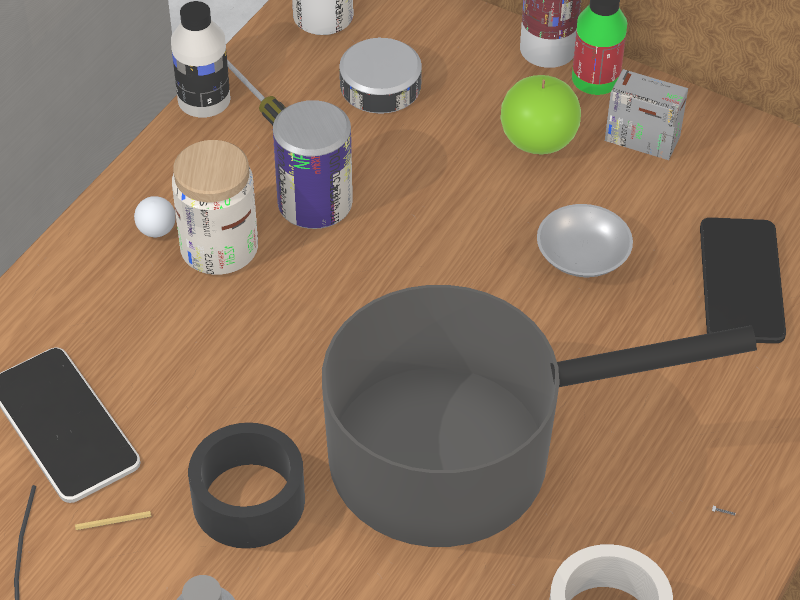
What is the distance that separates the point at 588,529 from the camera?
5.304 feet

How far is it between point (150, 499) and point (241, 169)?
31.6 cm

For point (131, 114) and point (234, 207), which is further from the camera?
point (131, 114)

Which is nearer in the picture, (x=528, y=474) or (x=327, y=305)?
(x=528, y=474)

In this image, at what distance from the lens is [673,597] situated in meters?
1.574

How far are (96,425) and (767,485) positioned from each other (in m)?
0.596

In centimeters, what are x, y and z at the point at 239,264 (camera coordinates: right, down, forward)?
(-15.3, -3.4, 179.1)

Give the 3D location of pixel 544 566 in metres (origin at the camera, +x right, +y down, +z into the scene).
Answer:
(0.123, 0.226, 1.593)

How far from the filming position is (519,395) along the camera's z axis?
1695mm

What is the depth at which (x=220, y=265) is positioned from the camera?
1782 mm

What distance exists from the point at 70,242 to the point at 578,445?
53.6cm

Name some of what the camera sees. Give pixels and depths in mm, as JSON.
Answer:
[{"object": "jar", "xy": [215, 207], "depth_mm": 1722}, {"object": "pot", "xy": [459, 408], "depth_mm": 1694}]

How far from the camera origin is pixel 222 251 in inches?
69.59

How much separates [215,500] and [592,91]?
0.649 metres

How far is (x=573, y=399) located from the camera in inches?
67.17

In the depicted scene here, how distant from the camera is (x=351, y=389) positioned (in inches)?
66.29

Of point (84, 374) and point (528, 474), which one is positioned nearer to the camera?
point (528, 474)

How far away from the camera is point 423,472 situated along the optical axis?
4.972 feet
